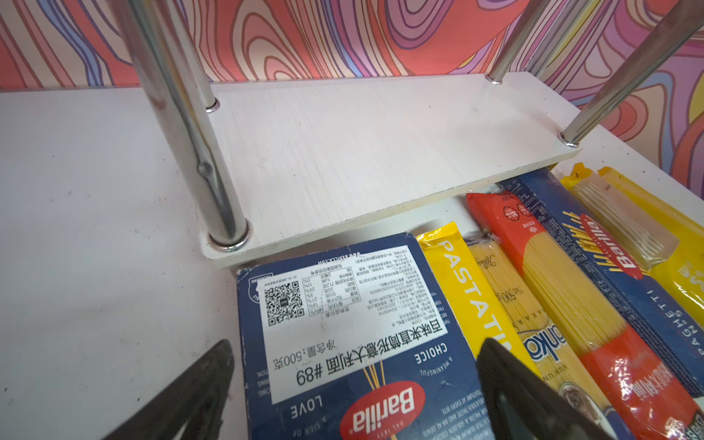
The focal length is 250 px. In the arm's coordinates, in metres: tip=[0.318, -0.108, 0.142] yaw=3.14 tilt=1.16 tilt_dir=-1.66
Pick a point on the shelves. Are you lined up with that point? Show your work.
Shelves: pixel (361, 152)
Spot straight below the gripper: (335, 379)
Error right in the picture ≈ 0.021 m
Error up in the picture ≈ 0.199 m
Picture right, in the arm's axes = (cos(yaw), sin(yaw)) = (cos(3.14), sin(3.14)) = (-1.000, 0.002)
Picture up, in the arm's axes = (-sin(yaw), cos(yaw)) = (-0.002, -1.000)
Move = error right × picture right + error up × picture up = 0.021 × (-1.000, 0.002) + 0.199 × (-0.002, -1.000) = (-0.021, -0.199) m
New position = tip + move = (0.318, -0.108) + (-0.021, -0.199) = (0.297, -0.307) m
Length of the move = √((-0.021)² + (-0.199)²) = 0.200 m
Lined up (within 0.02 m)? 0.200 ≥ 0.02, so no
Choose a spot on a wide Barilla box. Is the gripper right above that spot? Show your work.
Wide Barilla box: pixel (342, 342)
Spot straight below the gripper: (335, 379)
Error right in the picture ≈ 0.003 m
Error up in the picture ≈ 0.018 m
Picture right, in the arm's axes = (cos(yaw), sin(yaw)) = (cos(3.14), sin(3.14)) = (-1.000, 0.002)
Picture up, in the arm's axes = (-sin(yaw), cos(yaw)) = (-0.002, -1.000)
Move = error right × picture right + error up × picture up = 0.003 × (-1.000, 0.002) + 0.018 × (-0.002, -1.000) = (-0.003, -0.018) m
New position = tip + move = (0.318, -0.108) + (-0.003, -0.018) = (0.315, -0.126) m
Length of the move = √((-0.003)² + (-0.018)²) = 0.018 m
Lined up (within 0.02 m)? 0.018 < 0.02, so yes
